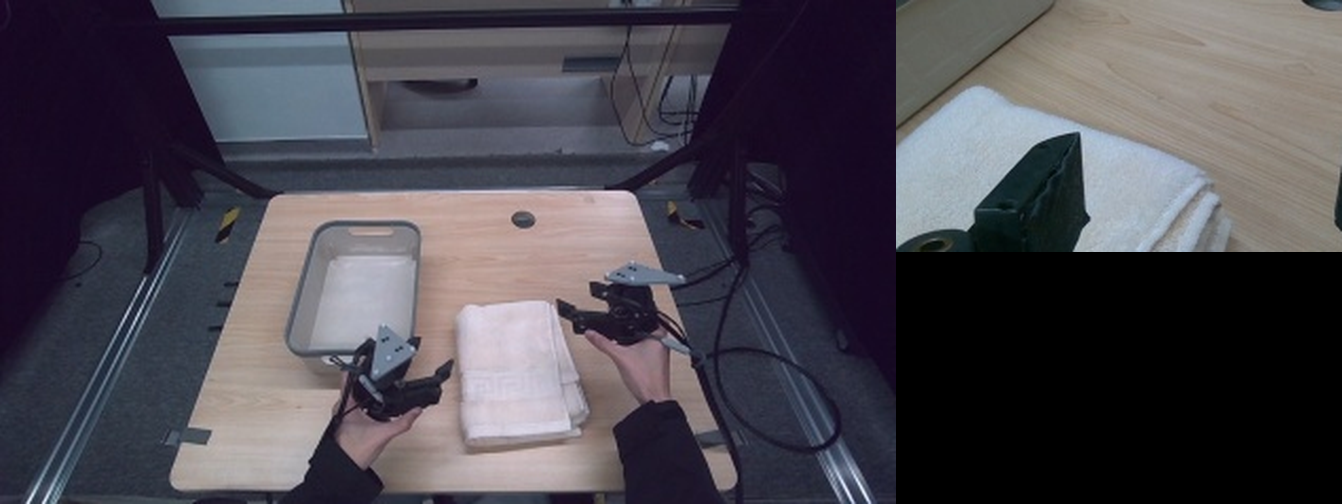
Depth of the point at (1047,49) from the viewer?

13.5 inches

What is the direct line distance between the point at (981,225) and the towel located at (919,190)?

5.5 inches

I'd like the distance from the camera to the point at (947,136).

8.1 inches

From this vantage point, how far off is the towel located at (919,190)?

7.5 inches

distance from camera to the point at (1263,28)?

12.1 inches

how far is it the point at (1139,98) to the point at (951,25)

5.7 inches

